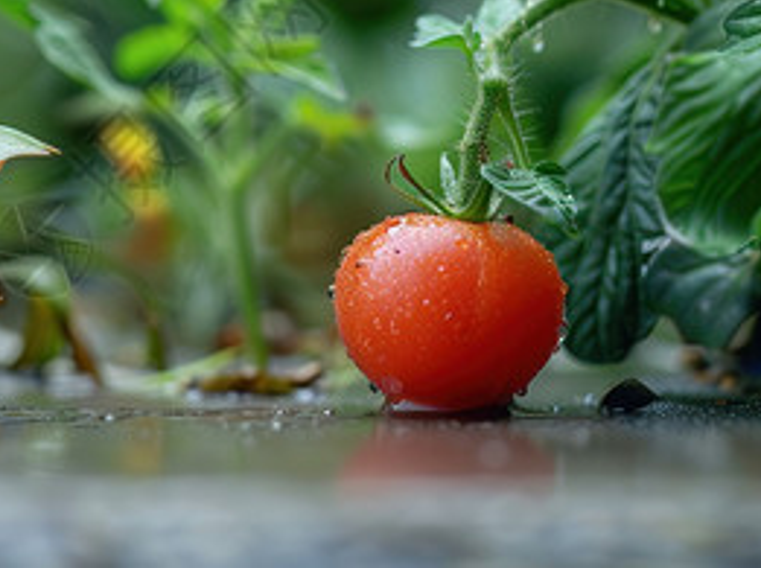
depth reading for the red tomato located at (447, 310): 26.5 centimeters
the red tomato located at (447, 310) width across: 2.9 centimeters
